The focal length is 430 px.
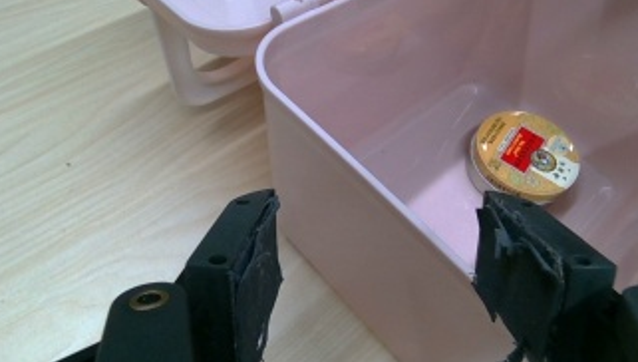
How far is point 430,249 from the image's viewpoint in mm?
131

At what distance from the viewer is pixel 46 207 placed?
0.267 m

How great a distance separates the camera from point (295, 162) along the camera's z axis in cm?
18.2

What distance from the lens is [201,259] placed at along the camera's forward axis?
76 mm

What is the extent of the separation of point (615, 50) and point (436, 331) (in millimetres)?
212

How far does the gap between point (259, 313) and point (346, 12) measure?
0.493 ft

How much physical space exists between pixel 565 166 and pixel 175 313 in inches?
10.92

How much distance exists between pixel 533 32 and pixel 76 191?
315 mm

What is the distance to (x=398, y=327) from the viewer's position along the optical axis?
19.6 cm

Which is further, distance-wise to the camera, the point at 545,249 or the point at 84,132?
the point at 84,132

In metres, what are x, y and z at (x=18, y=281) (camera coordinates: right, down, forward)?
(-0.164, 0.055, 0.242)

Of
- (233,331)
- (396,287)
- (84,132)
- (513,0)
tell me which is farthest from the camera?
(84,132)

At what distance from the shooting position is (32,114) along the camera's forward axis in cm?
30.6

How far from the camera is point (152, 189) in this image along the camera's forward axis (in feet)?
0.911

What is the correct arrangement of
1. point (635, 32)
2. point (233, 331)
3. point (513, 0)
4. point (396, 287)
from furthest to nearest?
point (513, 0), point (635, 32), point (396, 287), point (233, 331)

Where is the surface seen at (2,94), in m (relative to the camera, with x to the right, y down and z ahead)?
(-0.219, -0.060, 0.314)

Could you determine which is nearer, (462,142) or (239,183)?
(239,183)

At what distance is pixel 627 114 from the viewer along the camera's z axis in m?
0.266

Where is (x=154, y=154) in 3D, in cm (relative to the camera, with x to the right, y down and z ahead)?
(-10.9, -1.7, 29.3)

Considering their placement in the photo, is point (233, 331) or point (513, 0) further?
point (513, 0)

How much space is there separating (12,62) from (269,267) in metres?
0.336

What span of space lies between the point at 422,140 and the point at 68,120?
0.806 ft

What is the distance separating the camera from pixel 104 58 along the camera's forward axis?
0.340 meters
